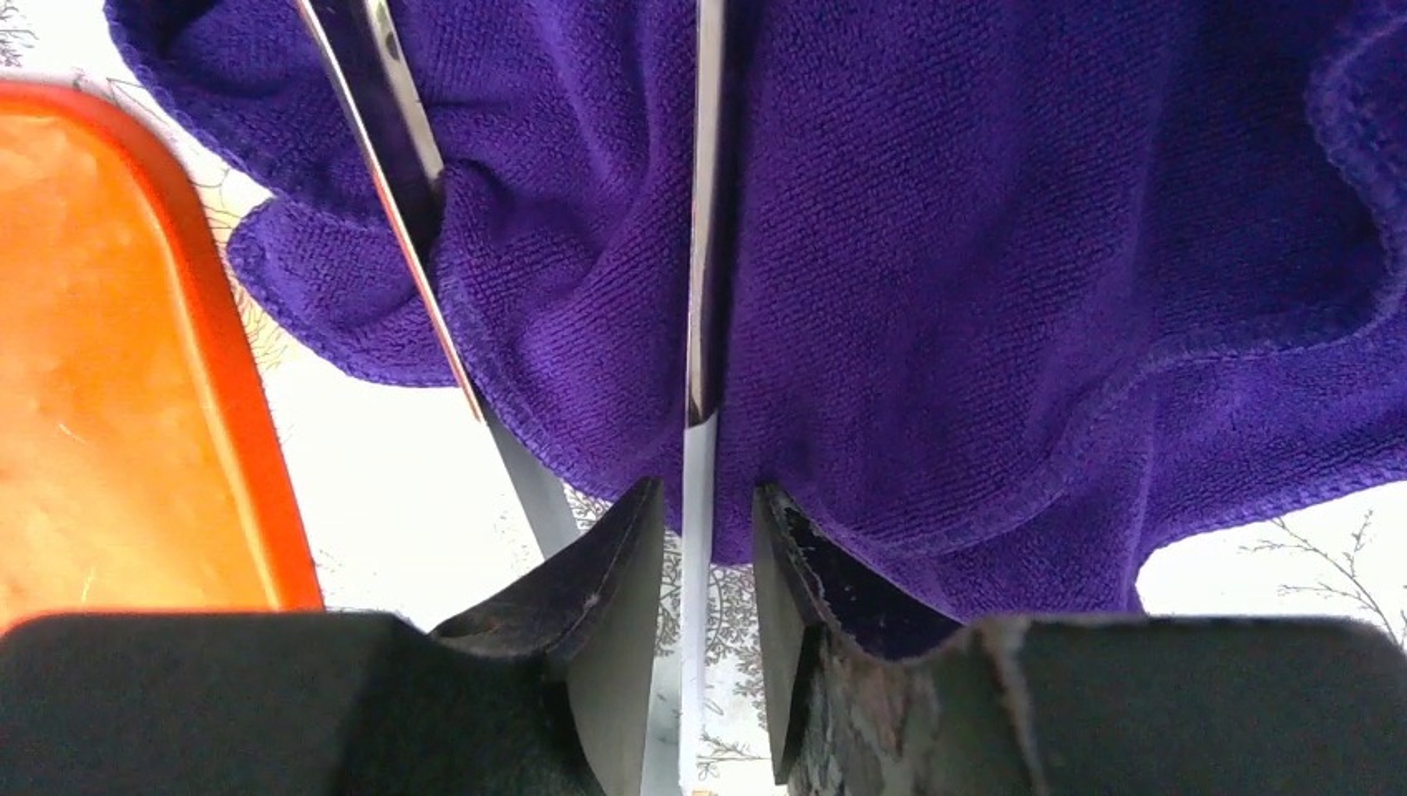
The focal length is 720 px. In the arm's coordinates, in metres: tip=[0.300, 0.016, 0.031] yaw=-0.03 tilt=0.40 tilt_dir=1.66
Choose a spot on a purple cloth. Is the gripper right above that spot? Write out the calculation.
Purple cloth: pixel (1067, 344)
Going straight down, the gripper lands at: (706, 494)
Offset right in the image ≈ 0.060 m
Offset up in the image ≈ 0.040 m
Image right, in the arm's axes = (cos(yaw), sin(yaw)) = (cos(-0.03), sin(-0.03)) = (1.000, -0.030)
Image up, in the arm's axes = (-sin(yaw), cos(yaw)) = (0.030, 1.000)
Move = offset right × image right + offset up × image up = 0.060 × (1.000, -0.030) + 0.040 × (0.030, 1.000) = (0.061, 0.038) m
Goal = tip + move = (0.300, 0.016) + (0.061, 0.038) = (0.361, 0.054) m
Distance to move = √(0.061² + 0.038²) = 0.072 m
Lined up (within 0.02 m)? 0.072 ≥ 0.02, so no
